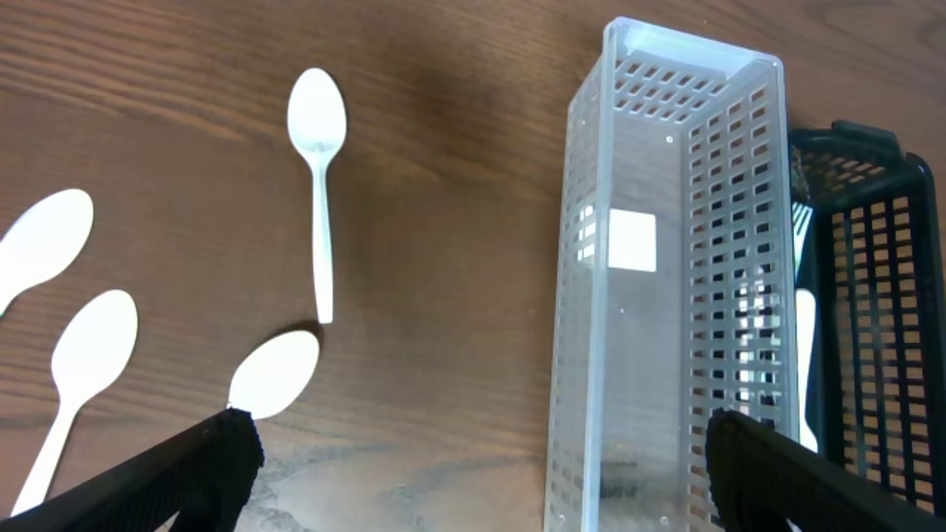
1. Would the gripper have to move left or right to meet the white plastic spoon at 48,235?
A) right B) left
B
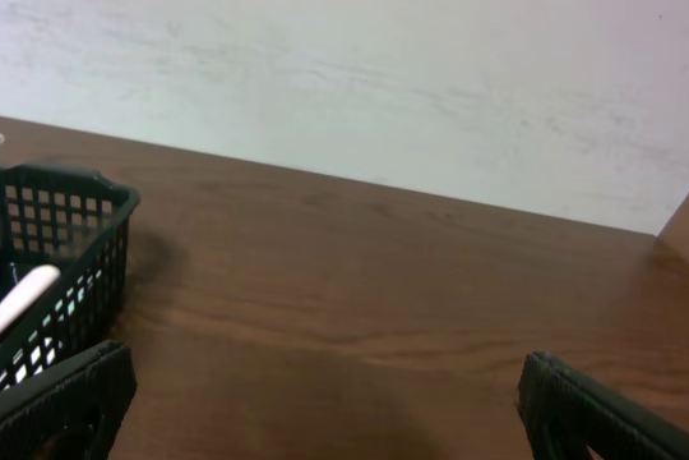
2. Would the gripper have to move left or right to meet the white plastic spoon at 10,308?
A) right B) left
B
